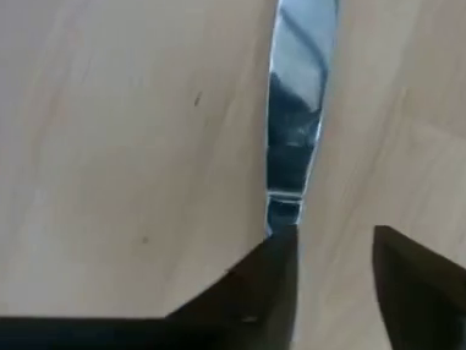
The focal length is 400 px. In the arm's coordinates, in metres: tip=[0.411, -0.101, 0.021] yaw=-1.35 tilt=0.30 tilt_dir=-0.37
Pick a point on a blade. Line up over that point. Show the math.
Blade: at (308, 5)
Spot straight below the gripper: (305, 224)
Gap right in the image ≈ 0.000 m
Gap up in the image ≈ 0.069 m
Image right, in the arm's axes = (cos(yaw), sin(yaw)) = (cos(-1.35), sin(-1.35)) = (0.219, -0.976)
Image up, in the arm's axes = (-sin(yaw), cos(yaw)) = (0.976, 0.219)
Move = gap right × image right + gap up × image up = 0.000 × (0.219, -0.976) + 0.069 × (0.976, 0.219) = (0.067, 0.015) m
New position = tip + move = (0.411, -0.101) + (0.067, 0.015) = (0.478, -0.086) m
Distance to move = √(0.067² + 0.015²) = 0.069 m
Already lined up (within 0.02 m)? 0.069 ≥ 0.02, so no
